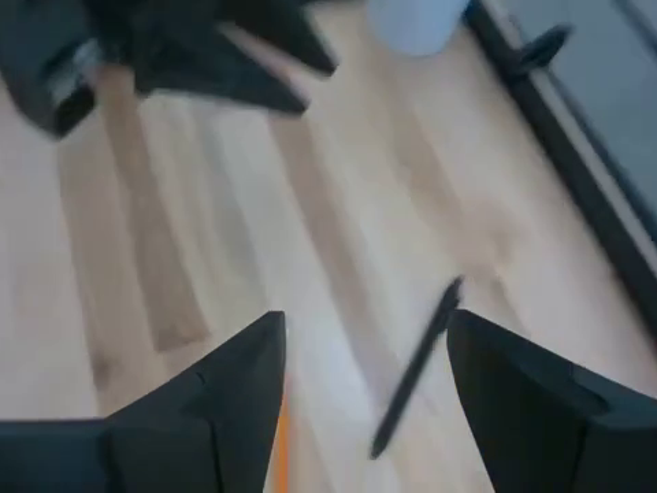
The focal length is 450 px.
(1) distance camera the black pen seen at (418,363)
Solution: 12.5 inches
(2) In terms of depth, which comes first from the camera: the spot at (357,151) or the spot at (381,455)?
Solution: the spot at (381,455)
(3) Is the spot at (336,327) further back in the scene than the spot at (56,123)? Write 1 for yes and 0 for no.
Solution: 1
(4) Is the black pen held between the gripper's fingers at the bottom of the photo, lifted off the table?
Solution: No, the black pen is lying on the table.
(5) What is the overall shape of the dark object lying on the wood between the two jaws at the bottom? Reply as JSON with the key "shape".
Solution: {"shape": "long and thin"}
(6) The spot at (193,110) is how far from the camera?
Solution: 15.1 inches
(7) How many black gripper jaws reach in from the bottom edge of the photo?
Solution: Two black gripper jaws reach in from the bottom edge.
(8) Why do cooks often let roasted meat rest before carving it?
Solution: Resting helps the meat keep more of its juices when it is cut.
